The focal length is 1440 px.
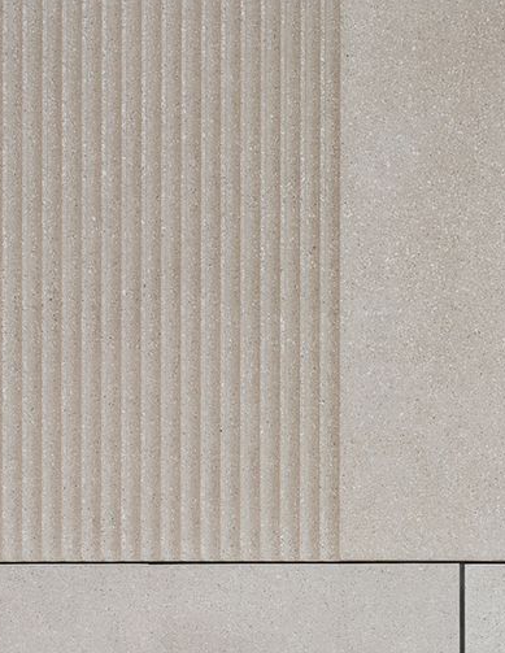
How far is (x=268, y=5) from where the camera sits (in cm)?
550

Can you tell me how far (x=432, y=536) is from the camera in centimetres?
537

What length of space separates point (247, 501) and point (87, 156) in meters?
1.45

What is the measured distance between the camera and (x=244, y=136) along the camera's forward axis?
549cm

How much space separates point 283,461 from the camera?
5.45 m

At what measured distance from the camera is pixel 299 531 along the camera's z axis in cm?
542

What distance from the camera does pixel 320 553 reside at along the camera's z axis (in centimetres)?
540

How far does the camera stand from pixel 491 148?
5408 mm

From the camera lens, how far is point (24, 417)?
5.52m

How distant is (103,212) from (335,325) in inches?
39.0

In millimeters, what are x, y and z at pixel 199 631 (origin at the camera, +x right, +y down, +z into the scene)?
(-194, 1121, 5362)

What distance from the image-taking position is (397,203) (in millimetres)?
5426

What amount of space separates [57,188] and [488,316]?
1.72 m

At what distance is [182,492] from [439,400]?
3.37 ft

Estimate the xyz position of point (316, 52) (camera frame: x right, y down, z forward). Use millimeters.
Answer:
(244, -1055, 5487)

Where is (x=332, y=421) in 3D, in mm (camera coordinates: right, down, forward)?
(304, 357, 5427)

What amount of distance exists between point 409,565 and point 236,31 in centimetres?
213

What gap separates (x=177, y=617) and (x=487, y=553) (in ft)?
3.85
